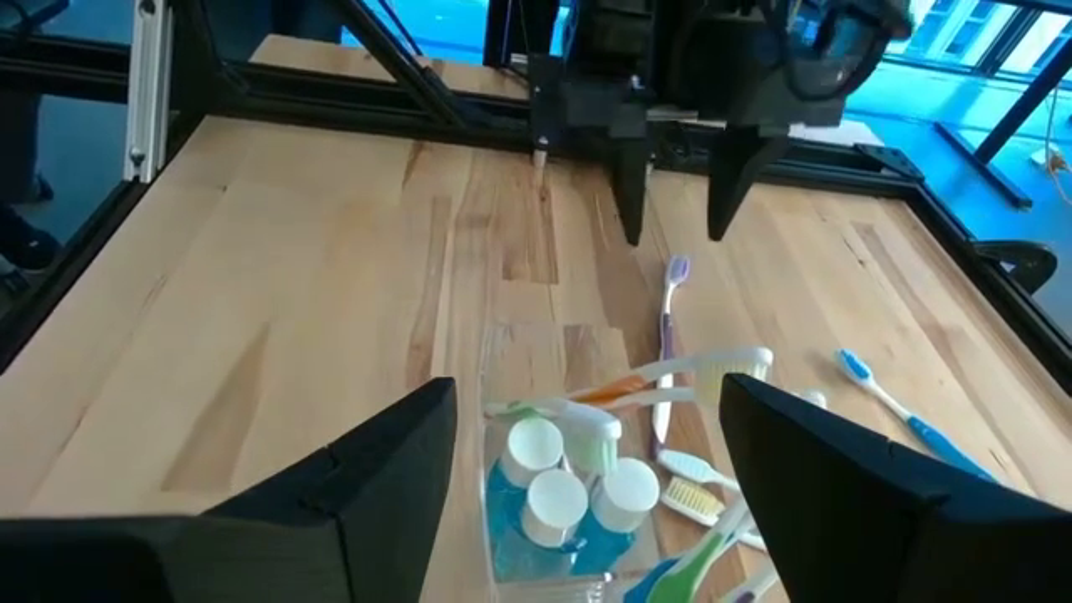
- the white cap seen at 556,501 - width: 2.1 cm.
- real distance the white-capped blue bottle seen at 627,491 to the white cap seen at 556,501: 2.8 cm.
